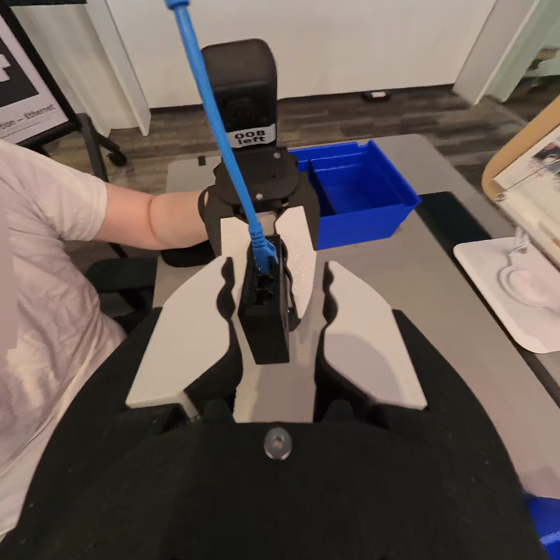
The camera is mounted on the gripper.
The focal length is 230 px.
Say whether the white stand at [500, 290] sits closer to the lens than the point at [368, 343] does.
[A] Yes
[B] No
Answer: [B] No
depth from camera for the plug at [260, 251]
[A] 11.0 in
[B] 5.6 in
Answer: [B] 5.6 in
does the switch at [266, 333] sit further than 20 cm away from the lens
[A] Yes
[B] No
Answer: [B] No
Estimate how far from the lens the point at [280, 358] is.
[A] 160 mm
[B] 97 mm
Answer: [A] 160 mm
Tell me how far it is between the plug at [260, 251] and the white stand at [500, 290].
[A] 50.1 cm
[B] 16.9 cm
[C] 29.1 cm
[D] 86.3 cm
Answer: [A] 50.1 cm
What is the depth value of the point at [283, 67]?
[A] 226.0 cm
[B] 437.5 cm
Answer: [A] 226.0 cm
